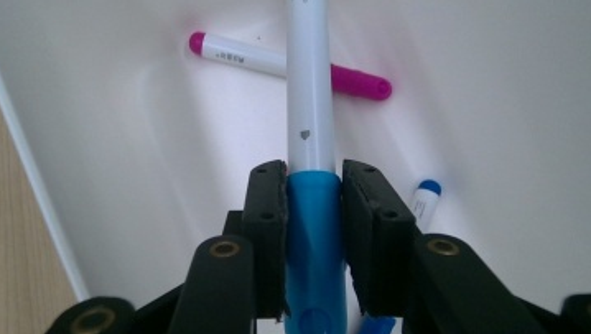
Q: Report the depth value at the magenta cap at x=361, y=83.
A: Roughly 23.7 centimeters
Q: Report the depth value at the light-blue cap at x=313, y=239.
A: Roughly 9.3 centimeters
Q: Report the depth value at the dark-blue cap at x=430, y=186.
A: Roughly 24.1 centimeters
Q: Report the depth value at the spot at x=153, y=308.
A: Roughly 6.4 centimeters
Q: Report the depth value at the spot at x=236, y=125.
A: Roughly 23.0 centimeters
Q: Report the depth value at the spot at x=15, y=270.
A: Roughly 18.9 centimeters
